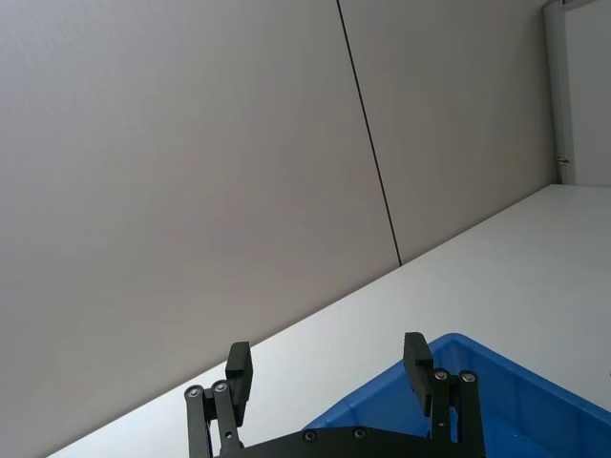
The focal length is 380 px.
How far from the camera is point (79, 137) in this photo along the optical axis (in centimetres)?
42.1

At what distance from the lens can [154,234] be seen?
46.8cm

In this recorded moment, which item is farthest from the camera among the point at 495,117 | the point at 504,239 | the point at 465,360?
the point at 495,117

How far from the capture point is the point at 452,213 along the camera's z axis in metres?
0.681

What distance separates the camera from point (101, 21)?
16.27 inches

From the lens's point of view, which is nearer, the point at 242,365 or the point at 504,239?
the point at 242,365

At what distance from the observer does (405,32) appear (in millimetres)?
576

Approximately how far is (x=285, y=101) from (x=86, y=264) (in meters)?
0.325

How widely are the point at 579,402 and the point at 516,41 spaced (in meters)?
0.644

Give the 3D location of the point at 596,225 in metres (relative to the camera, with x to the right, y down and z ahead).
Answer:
(0.451, 0.004, 0.581)

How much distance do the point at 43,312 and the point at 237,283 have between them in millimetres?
225

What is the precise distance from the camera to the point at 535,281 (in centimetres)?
50.1

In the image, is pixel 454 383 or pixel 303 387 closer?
pixel 454 383

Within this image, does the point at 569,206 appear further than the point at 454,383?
Yes

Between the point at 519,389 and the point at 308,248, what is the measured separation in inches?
13.04

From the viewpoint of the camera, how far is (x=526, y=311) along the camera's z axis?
45.1 centimetres

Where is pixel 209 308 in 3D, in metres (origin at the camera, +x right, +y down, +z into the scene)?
(-0.130, 0.114, 0.501)

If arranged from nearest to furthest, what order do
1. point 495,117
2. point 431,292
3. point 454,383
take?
point 454,383 → point 431,292 → point 495,117

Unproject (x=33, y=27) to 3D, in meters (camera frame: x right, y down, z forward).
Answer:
(-0.285, -0.205, 0.389)

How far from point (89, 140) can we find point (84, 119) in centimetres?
2.3

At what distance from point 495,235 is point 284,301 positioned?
1.253 ft

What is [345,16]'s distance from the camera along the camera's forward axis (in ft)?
1.746

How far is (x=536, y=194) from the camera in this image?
2.463ft
